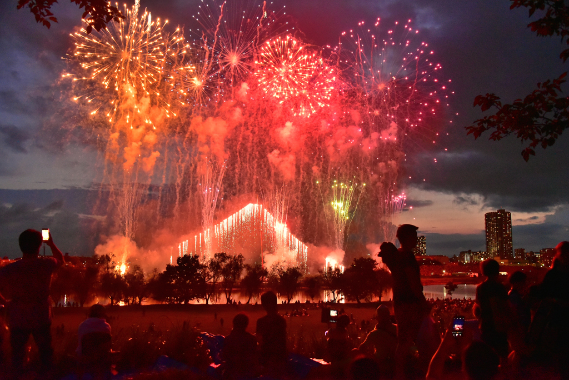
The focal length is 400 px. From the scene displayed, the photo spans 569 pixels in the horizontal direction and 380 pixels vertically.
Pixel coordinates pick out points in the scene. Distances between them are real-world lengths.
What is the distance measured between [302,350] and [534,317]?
4484mm

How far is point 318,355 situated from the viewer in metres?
7.39

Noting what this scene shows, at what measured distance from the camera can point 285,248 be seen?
190 feet

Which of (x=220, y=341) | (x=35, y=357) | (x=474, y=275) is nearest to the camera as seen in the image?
(x=35, y=357)

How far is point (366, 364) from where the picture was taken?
2664 mm

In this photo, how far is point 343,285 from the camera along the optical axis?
1629 inches

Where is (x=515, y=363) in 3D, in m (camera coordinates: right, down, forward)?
(2.32, 1.74, 4.03)

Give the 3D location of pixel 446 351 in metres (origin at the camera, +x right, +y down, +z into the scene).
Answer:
(1.33, 1.33, 3.30)

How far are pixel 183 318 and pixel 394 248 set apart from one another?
23299 millimetres

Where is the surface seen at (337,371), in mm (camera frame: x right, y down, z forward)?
(688, 2353, 5207)

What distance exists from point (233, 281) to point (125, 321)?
79.1 ft

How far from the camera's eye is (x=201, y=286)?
38.1 metres

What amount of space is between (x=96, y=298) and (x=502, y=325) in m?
41.5

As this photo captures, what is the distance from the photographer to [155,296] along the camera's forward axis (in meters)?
38.3

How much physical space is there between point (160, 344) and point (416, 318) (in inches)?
206

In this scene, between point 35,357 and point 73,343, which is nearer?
point 35,357

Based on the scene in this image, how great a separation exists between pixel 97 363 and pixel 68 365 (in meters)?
2.24

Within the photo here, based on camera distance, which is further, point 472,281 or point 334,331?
point 472,281

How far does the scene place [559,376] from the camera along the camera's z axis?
377cm

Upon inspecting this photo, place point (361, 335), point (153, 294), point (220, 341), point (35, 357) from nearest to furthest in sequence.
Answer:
point (35, 357)
point (220, 341)
point (361, 335)
point (153, 294)

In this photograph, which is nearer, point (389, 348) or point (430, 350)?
point (430, 350)

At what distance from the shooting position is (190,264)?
130 ft

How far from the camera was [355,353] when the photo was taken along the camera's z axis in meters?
5.28
